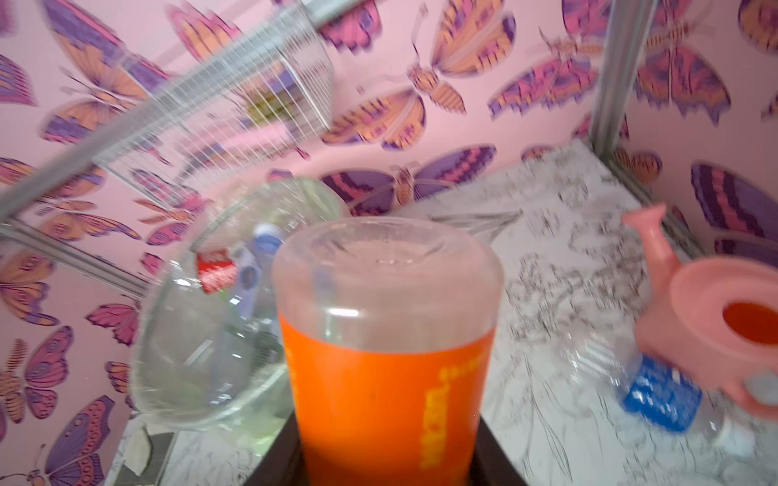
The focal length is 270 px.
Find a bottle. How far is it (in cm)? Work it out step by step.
Location: (652, 390)
Endpoints: (643, 419), (672, 367)
Size in pixels = √((672 - 643)² + (419 - 367)²) = 60 px
Real size ≈ 6.0 cm
Depth = focal length × real size / size in pixels = 270 × 6.0 / 60 = 27.0 cm
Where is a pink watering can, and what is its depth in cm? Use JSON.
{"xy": [706, 326], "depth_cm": 25.3}
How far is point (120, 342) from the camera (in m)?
0.723
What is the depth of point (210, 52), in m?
0.409
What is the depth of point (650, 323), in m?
0.322
